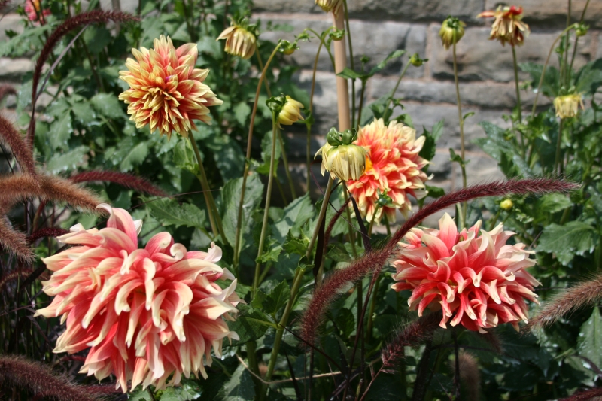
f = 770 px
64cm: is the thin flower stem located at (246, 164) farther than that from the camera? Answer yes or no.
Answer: Yes
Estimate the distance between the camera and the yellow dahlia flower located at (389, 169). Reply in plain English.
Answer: 92.8cm or so.
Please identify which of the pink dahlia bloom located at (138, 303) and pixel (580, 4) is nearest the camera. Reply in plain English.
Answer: The pink dahlia bloom located at (138, 303) is the nearer one.
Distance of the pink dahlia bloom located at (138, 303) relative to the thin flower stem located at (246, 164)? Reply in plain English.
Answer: Close to 27.0cm.
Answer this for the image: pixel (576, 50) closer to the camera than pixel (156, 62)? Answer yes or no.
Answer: No
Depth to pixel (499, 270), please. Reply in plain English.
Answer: That's 75.5cm.
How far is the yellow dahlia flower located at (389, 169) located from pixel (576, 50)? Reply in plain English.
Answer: They're about 63.0cm apart.
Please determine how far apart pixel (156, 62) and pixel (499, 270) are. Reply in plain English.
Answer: Estimated: 41.7cm.
